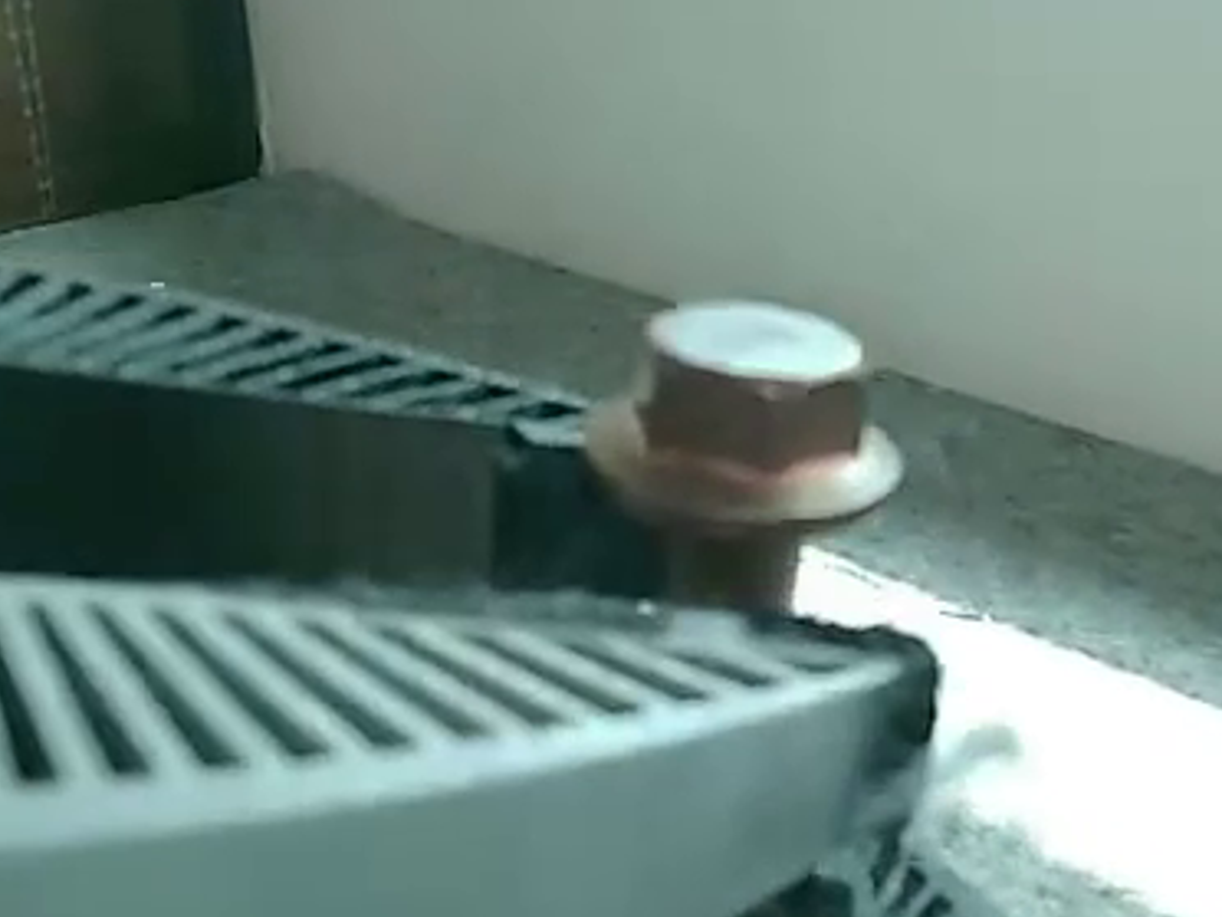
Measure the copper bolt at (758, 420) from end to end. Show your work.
Physical span ~ 1.9 cm
Endpoints: (660, 525), (843, 331)
Span in pixels = sqrt((843 - 660)**2 + (525 - 331)**2) = 267 px
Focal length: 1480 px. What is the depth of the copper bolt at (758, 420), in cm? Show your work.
Depth = focal length * physical span / span in pixels = 1480 * 1.9 / 267 = 10.5 cm
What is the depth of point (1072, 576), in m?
0.435
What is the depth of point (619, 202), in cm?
62.7
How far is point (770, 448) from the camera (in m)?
0.096
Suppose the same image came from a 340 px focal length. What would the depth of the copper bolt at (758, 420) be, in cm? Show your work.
Depth = focal length * physical span / span in pixels = 340 * 1.9 / 267 = 2.4 cm
